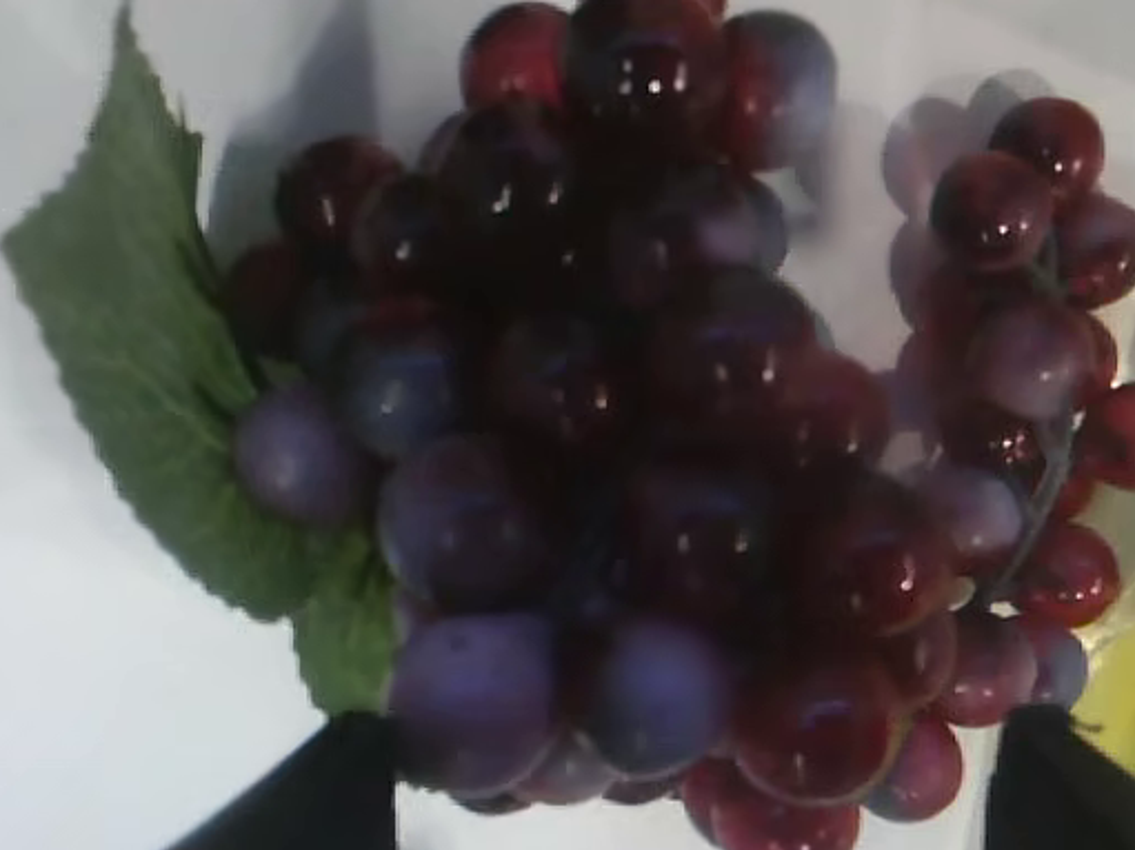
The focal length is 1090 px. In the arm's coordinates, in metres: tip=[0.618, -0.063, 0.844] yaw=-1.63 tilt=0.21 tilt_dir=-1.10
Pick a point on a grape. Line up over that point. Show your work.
Grape: pixel (474, 678)
Spot straight below the gripper: (695, 784)
Offset right in the picture ~ -0.024 m
Offset up in the picture ~ 0.016 m
Picture right, in the arm's axes = (cos(yaw), sin(yaw)) = (cos(-1.63), sin(-1.63)) = (-0.059, -0.998)
Picture up, in the arm's axes = (-sin(yaw), cos(yaw)) = (0.998, -0.059)
Move = offset right * picture right + offset up * picture up = -0.024 * (-0.059, -0.998) + 0.016 * (0.998, -0.059) = (0.017, 0.023) m
New position = tip + move = (0.618, -0.063) + (0.017, 0.023) = (0.635, -0.040) m
Length of the move = sqrt(0.017**2 + 0.023**2) = 0.029 m
Already lined up (within 0.02 m)? 0.029 >= 0.02, so no
